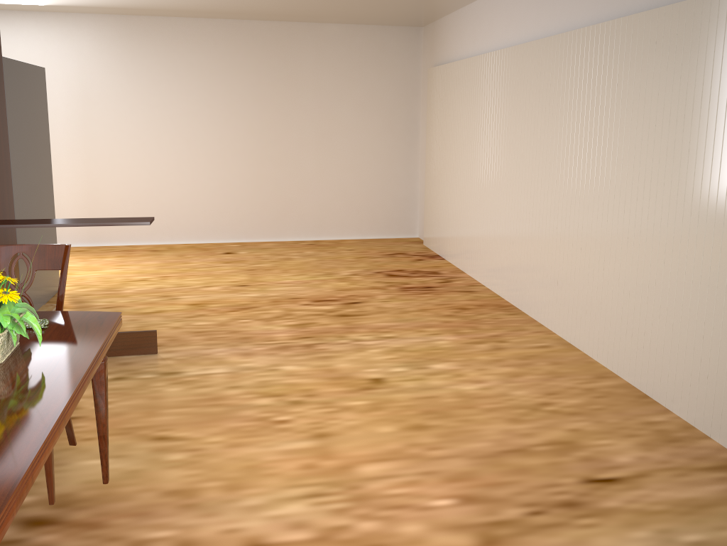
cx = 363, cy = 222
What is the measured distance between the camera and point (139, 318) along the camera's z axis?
439 centimetres

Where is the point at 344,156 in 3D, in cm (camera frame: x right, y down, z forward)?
(-22, -77, 728)

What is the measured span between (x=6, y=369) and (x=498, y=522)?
1.65 m

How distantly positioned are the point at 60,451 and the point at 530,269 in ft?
10.4

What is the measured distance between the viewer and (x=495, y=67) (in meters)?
5.06

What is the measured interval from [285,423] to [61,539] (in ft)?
3.43

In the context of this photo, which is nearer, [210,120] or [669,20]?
[669,20]

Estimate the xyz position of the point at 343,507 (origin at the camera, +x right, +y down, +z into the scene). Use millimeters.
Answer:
(-73, 1032, 2274)

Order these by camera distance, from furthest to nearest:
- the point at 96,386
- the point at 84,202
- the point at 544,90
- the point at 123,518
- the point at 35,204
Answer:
the point at 84,202, the point at 35,204, the point at 544,90, the point at 123,518, the point at 96,386

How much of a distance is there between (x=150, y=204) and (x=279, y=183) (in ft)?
4.72

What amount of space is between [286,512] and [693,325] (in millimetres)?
1999

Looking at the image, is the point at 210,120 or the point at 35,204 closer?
the point at 35,204

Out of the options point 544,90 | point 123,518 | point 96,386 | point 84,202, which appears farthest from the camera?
point 84,202

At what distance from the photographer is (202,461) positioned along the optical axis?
2571mm

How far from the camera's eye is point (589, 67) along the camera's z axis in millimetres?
3709

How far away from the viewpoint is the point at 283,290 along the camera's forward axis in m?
5.16

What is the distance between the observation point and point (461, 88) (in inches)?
229

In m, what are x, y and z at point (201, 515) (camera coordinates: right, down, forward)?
(-0.57, 1.04, 2.22)

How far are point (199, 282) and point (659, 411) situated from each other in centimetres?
370

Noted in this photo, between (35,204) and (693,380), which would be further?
(35,204)

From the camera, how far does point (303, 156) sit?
7.19 meters

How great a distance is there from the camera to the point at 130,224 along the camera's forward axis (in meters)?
3.52

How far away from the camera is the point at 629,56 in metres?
3.33
